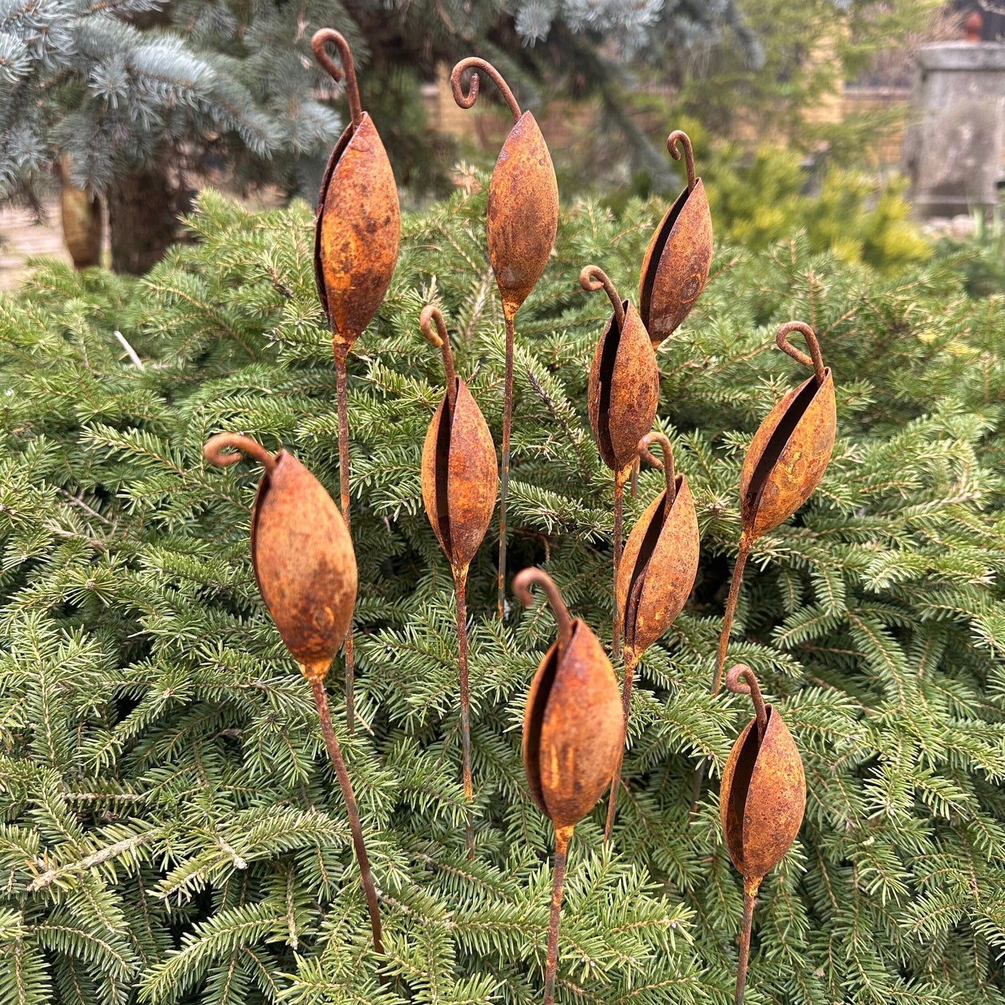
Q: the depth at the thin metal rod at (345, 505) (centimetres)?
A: Looks like 78.9 centimetres.
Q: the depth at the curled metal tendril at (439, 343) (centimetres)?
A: Looks like 69.6 centimetres.
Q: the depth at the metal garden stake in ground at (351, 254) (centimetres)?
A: Looks like 70.9 centimetres.
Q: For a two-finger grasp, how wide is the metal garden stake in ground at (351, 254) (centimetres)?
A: The metal garden stake in ground at (351, 254): about 4.4 centimetres.
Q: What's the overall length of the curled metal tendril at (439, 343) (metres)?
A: Around 0.055 metres long.
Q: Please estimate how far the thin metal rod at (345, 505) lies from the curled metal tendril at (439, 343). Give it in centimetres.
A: The distance is about 14.1 centimetres.
